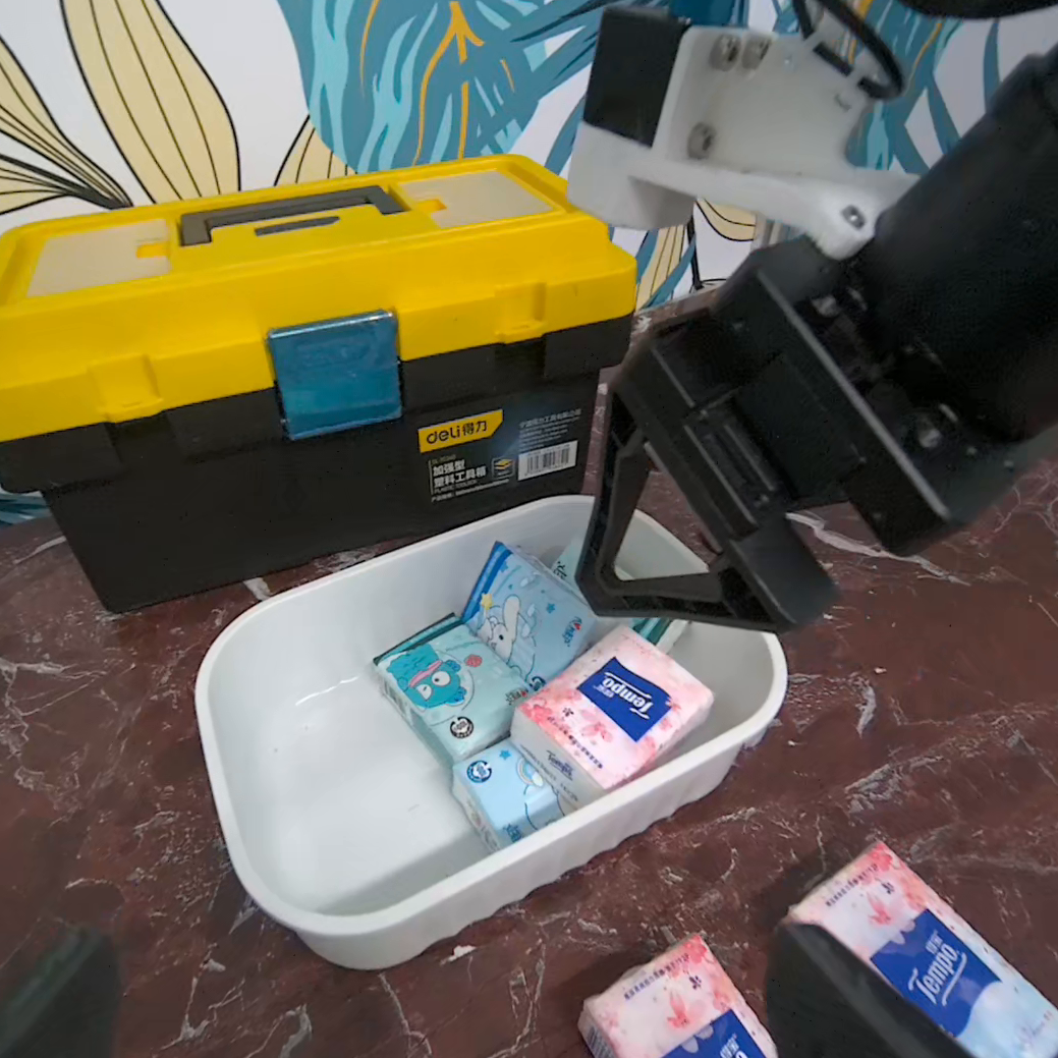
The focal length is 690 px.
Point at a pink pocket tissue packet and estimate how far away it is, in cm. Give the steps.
Position in the image: (627, 703)
Endpoints: (542, 771), (673, 660)
Apparent span = √((673 - 542)² + (771 - 660)²) = 172 px
Physical span ≈ 7.7 cm
Distance from the camera = focal length × physical span / apparent span = 690 × 7.7 / 172 = 30.9 cm
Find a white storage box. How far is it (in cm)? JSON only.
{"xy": [363, 859], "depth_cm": 30.7}
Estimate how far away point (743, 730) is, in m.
0.271
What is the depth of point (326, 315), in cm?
34.9
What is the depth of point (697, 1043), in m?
0.229
